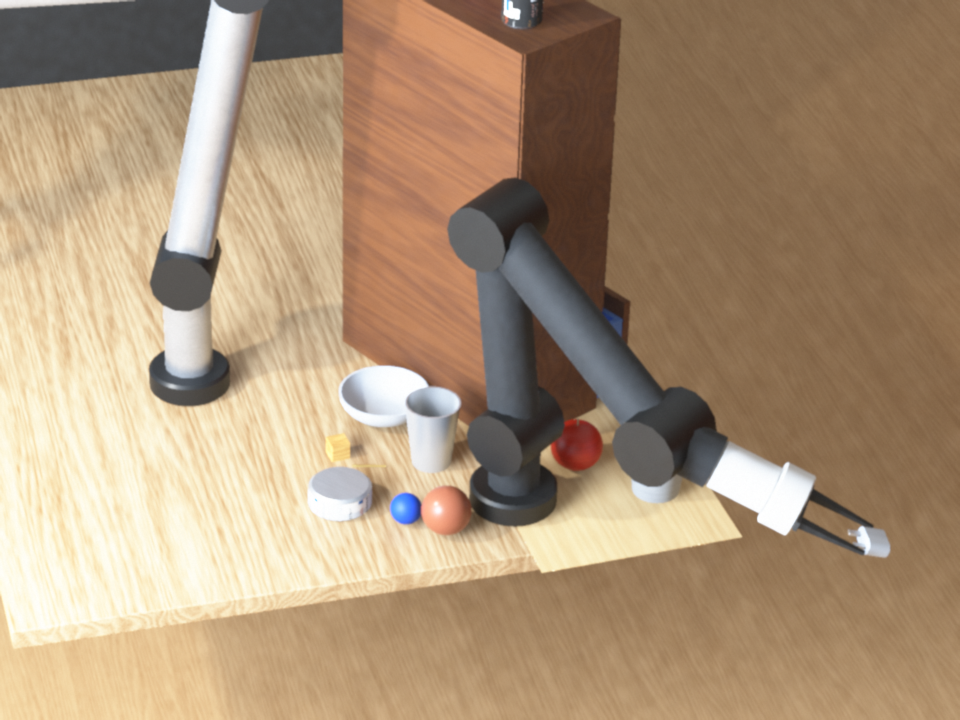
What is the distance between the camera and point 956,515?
509.0 centimetres

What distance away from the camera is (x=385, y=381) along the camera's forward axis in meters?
4.085

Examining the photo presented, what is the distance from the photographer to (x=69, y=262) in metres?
4.364

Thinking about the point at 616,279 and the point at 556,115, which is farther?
the point at 616,279

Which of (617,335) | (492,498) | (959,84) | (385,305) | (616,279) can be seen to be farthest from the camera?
(959,84)

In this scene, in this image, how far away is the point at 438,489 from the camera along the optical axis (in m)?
3.797

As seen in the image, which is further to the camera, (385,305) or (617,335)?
(385,305)

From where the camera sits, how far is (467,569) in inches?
148.63

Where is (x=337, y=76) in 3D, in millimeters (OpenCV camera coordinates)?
(-243, -483, 4886)

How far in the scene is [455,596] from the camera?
4.858 metres

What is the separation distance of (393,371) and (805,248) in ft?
6.354

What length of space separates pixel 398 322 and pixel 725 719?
0.975 m

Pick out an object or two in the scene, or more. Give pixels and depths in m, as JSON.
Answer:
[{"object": "ball", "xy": [446, 510], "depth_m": 3.778}]

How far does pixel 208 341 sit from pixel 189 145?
319mm

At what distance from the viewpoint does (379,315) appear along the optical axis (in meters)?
4.105

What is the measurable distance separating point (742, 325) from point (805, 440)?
1.293ft

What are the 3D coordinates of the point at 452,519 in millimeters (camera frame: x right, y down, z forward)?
(-36, 210, 3781)

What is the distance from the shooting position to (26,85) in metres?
4.826
